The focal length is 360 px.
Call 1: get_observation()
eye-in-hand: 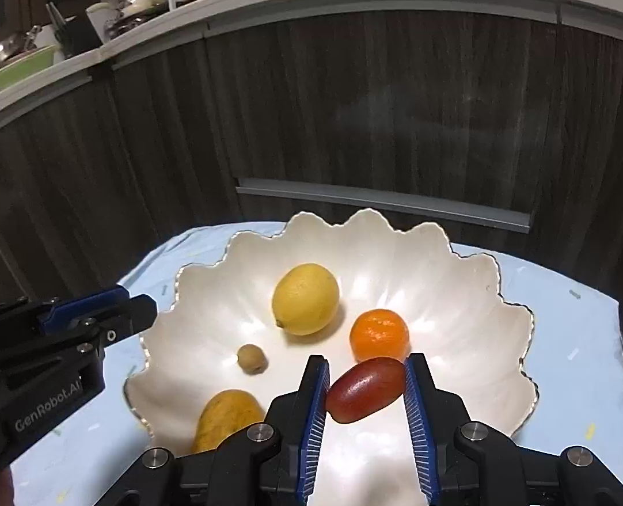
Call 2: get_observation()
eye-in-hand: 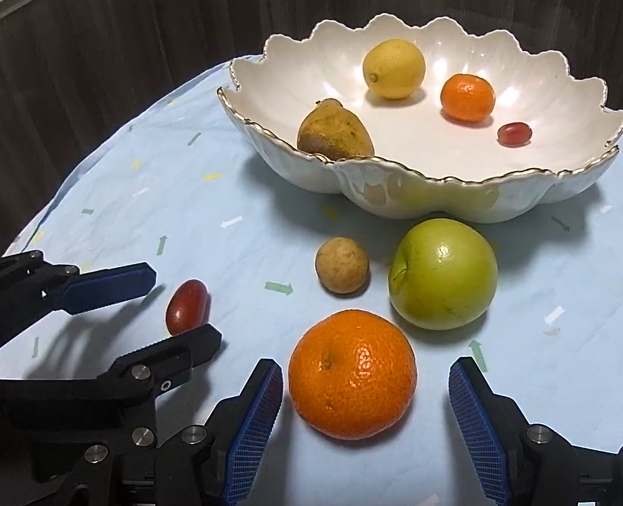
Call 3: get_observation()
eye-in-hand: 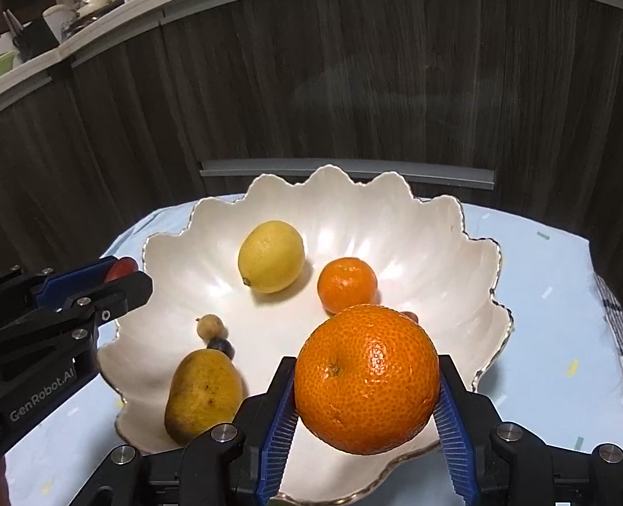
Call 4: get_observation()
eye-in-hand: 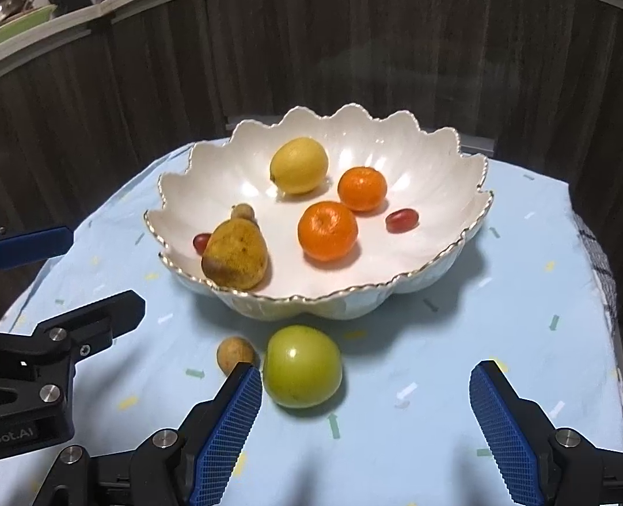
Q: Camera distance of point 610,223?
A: 52.7 centimetres.
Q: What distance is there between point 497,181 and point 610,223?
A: 42.3 centimetres.
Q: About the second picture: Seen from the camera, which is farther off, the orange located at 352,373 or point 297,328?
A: Point 297,328.
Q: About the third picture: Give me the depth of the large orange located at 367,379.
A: 8.7 centimetres.
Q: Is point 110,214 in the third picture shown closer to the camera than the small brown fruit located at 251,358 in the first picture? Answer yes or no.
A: No.
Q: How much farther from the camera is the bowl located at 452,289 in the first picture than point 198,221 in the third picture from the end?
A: 4.8 centimetres.
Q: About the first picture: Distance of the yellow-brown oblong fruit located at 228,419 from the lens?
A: 20.3 centimetres.
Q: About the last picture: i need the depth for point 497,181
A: 35.4 centimetres.
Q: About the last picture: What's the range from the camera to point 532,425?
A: 6.9 centimetres.
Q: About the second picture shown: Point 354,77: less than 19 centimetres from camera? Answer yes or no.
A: No.
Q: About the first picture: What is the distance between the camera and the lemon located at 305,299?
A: 27.4 centimetres.
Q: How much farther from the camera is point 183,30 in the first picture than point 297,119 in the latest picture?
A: 18.1 centimetres.
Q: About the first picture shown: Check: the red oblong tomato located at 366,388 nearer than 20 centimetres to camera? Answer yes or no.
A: Yes.
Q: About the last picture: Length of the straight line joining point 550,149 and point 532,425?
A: 62.0 centimetres.
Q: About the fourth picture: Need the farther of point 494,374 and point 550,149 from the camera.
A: Point 550,149.
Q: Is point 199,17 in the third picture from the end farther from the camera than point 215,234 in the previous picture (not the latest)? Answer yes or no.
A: Yes.
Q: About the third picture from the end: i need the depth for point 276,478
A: 11.7 centimetres.
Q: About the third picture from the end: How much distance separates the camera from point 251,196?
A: 23.1 centimetres.
